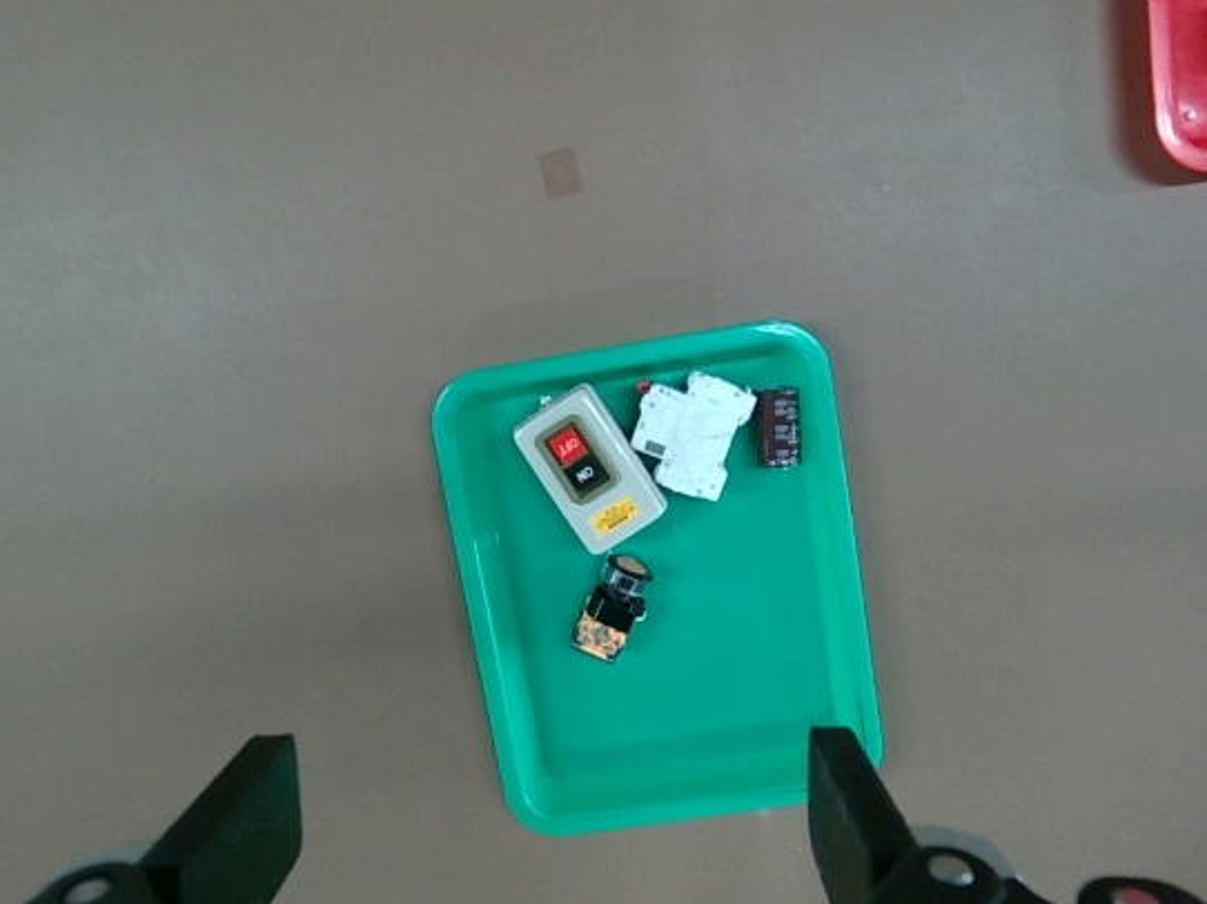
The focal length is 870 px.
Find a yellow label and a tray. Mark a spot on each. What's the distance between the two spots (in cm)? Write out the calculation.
Yellow label: pixel (617, 513), depth: about 54.9 cm
Tray: pixel (751, 655), depth: about 60.7 cm
Difference in the image plane: about 14.3 cm
Depth difference = 60.7 - 54.9 = 5.8 cm
Total distance = sqrt(difference in the image plane^2 + depth difference^2) = sqrt(14.3^2 + 5.8^2) = 15.4 cm
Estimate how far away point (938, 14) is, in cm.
54.9
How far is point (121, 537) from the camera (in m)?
0.618
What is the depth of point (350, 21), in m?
0.564
